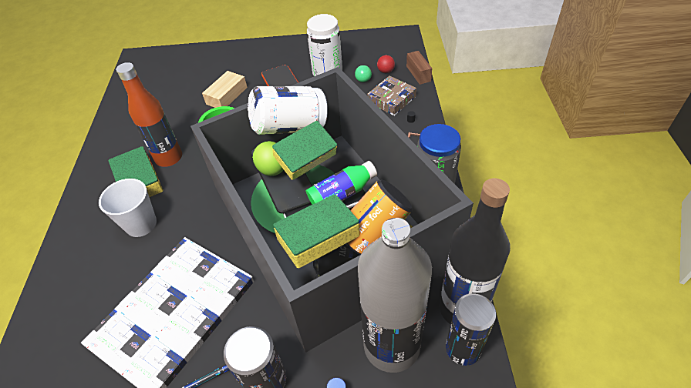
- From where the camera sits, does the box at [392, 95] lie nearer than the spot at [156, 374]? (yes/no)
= no
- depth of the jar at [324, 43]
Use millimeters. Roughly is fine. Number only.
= 1101
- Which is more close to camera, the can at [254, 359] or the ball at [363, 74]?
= can
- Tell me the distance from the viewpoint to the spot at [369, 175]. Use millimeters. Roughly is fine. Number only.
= 849
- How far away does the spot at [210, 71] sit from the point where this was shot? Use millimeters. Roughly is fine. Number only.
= 1241
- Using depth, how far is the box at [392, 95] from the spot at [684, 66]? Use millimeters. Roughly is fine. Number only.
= 1507
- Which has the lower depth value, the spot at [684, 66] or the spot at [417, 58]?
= spot at [417, 58]
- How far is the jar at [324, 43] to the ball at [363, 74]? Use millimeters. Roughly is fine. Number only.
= 117
